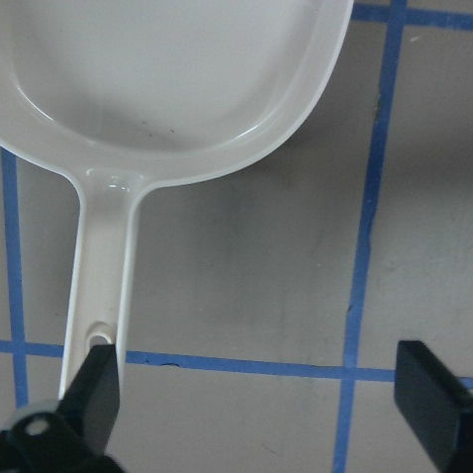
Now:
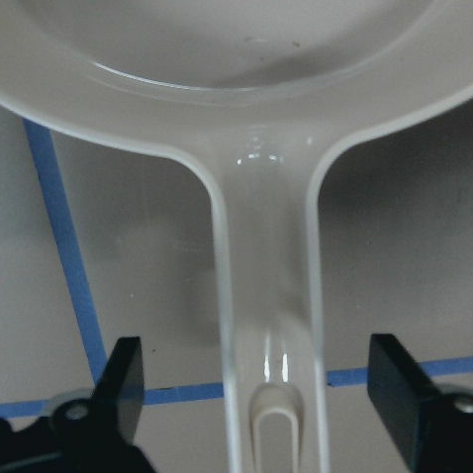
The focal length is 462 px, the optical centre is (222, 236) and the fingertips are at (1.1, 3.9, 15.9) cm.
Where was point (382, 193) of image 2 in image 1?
[222, 233]
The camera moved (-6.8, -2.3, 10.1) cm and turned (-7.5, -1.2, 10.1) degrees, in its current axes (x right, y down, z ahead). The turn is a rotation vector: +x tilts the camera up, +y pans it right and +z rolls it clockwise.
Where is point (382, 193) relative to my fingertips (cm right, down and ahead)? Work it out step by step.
Match in image 1: (222, 233)
Lens distortion: small
Without the rotation = (222, 233) rotated by (7.5, 1.2, -10.1) degrees = (226, 172)
Shift in x = 226 - 382 = -156 px
Pixels from centre = 226 - 222 = 4 px
Depth = (focal length * move right - pixels from centre * move ahead) / shift = (462 * (-6.8) - 4 * 10.1) / (-156) = (-3141.6 - 40.4) / (-156) = -3182 / (-156) = 20.4 cm
Right of the camera = (x - centre x) * depth / focal length = (382 - 222) * 20.4 / 462 = 7.1 cm
Down from the camera = (y - centre y) * depth / focal length = (193 - 236) * 20.4 / 462 = -1.9 cm
From the fingertips = (right, down, depth) - fingertips = (7.1, -1.9, 20.4) - (1.1, 3.9, 15.9) = (6.0, -5.8, 4.5) cm
Between the fingers? no
